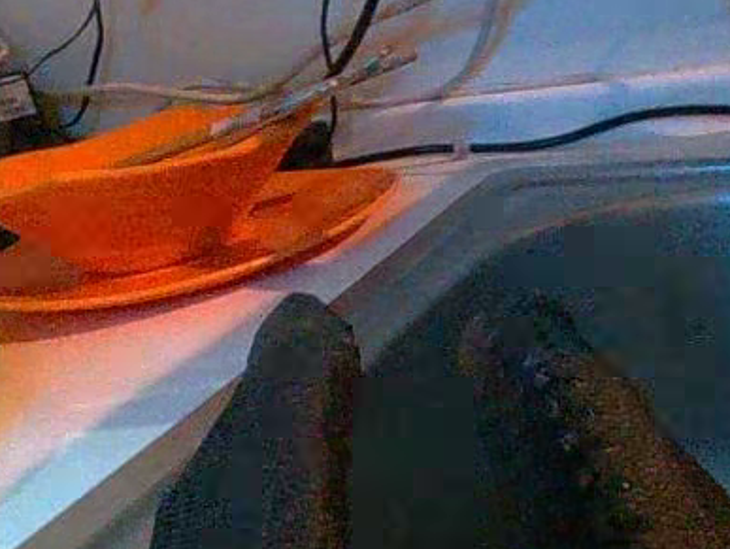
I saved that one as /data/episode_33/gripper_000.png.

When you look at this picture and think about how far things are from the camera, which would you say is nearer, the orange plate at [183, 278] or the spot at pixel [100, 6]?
That would be the orange plate at [183, 278].
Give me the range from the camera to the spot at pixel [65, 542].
I'd estimate 17.6 cm.
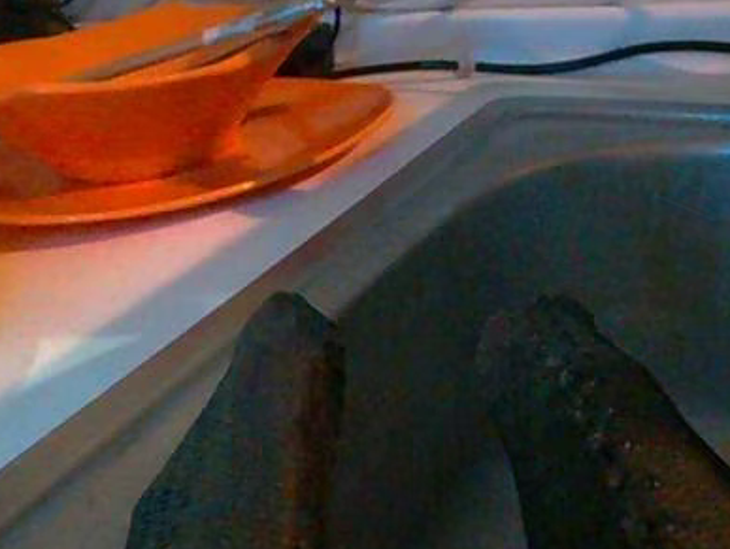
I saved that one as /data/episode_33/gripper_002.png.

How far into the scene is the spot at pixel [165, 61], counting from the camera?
That's 35.3 cm.
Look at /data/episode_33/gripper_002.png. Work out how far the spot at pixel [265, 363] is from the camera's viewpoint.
8.0 cm.
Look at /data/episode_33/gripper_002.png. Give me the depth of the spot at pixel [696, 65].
Around 39.3 cm.
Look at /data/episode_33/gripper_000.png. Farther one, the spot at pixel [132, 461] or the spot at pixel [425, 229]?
I'd go with the spot at pixel [425, 229].
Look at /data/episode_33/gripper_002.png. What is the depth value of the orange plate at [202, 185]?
It's roughly 33.7 cm from the lens.
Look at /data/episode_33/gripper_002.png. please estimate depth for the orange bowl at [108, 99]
29.4 cm or so.
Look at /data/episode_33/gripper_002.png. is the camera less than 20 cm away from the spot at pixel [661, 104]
No
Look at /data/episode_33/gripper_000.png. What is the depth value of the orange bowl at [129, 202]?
Depth: 31.7 cm.
